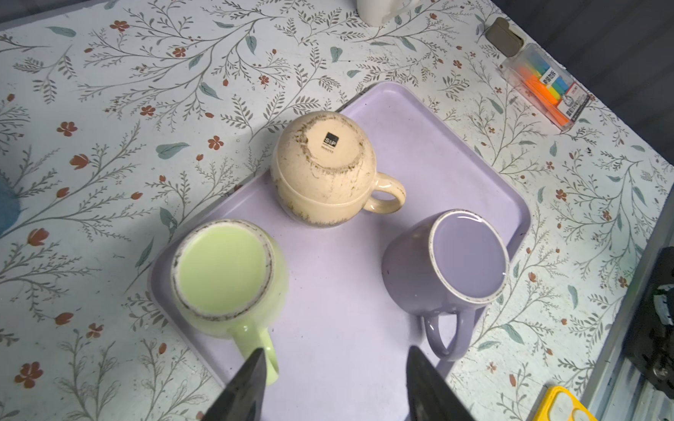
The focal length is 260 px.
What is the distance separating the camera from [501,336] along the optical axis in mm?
285

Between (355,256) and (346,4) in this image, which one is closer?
(355,256)

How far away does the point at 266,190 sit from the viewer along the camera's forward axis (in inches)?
11.10

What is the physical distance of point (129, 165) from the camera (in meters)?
0.264

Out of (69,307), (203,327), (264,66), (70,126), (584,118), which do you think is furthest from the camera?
(584,118)

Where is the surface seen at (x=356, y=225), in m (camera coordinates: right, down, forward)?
(0.023, 0.016, 0.292)

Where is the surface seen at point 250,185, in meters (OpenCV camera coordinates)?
(-0.091, -0.024, 0.270)

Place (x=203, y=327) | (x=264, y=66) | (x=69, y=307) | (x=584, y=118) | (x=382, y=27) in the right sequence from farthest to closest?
(x=584, y=118), (x=382, y=27), (x=264, y=66), (x=69, y=307), (x=203, y=327)

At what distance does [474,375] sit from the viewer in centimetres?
26.4

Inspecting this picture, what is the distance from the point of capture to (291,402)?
22.0 centimetres

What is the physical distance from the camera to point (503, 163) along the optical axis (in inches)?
14.83

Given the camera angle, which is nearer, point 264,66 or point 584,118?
point 264,66

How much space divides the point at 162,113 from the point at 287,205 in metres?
0.191

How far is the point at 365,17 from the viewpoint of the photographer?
1.350 ft

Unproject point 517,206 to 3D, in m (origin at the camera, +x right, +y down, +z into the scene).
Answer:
(0.244, -0.005, 0.347)

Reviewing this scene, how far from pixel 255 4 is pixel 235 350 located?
43.0 cm

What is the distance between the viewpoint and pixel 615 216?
38.5cm

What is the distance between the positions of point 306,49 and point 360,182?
0.255 metres

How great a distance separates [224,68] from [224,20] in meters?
0.081

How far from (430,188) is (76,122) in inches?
15.82

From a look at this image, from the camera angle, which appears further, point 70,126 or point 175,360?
point 70,126

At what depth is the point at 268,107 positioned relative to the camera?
1.067ft

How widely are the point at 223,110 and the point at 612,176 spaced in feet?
1.949
